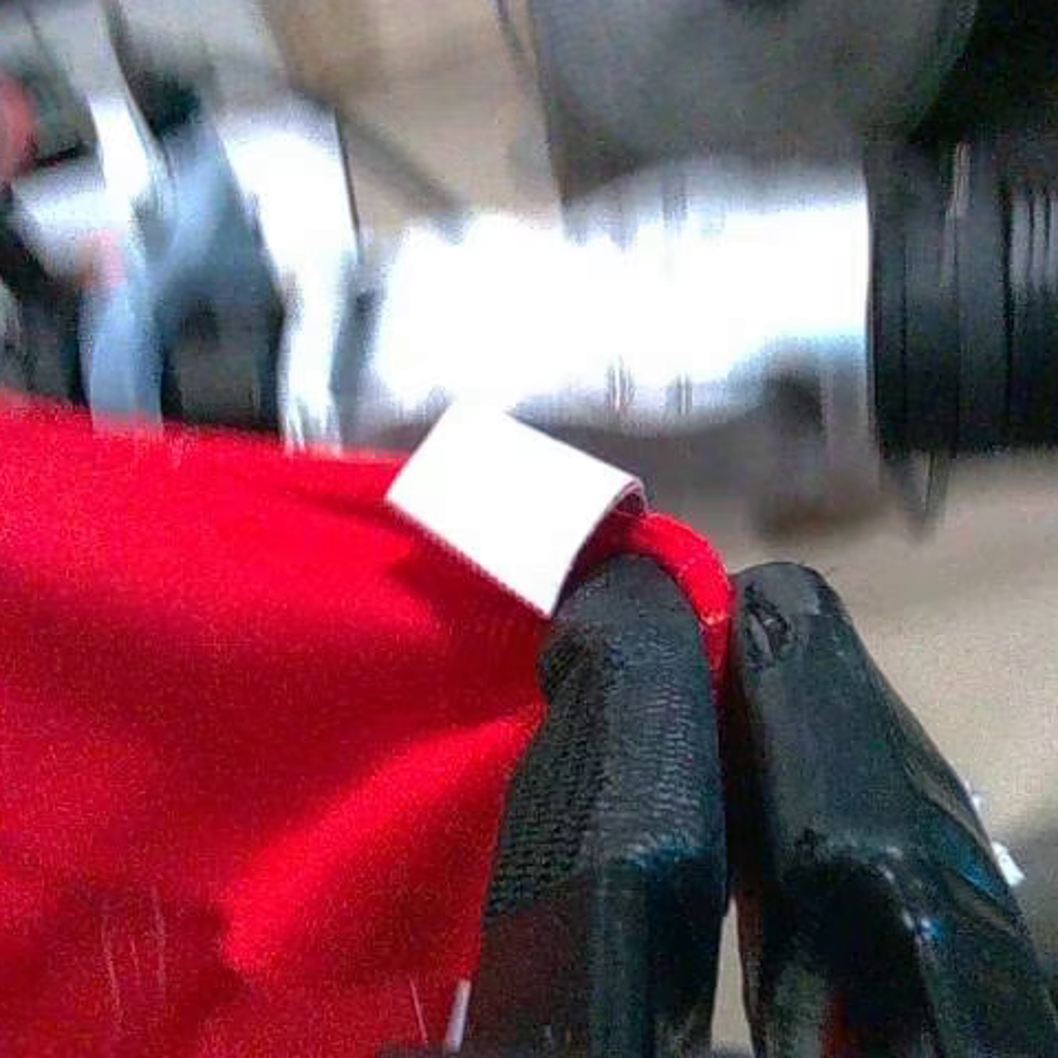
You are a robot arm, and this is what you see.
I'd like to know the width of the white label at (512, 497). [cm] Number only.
1.5

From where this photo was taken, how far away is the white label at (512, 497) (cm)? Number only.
9.3

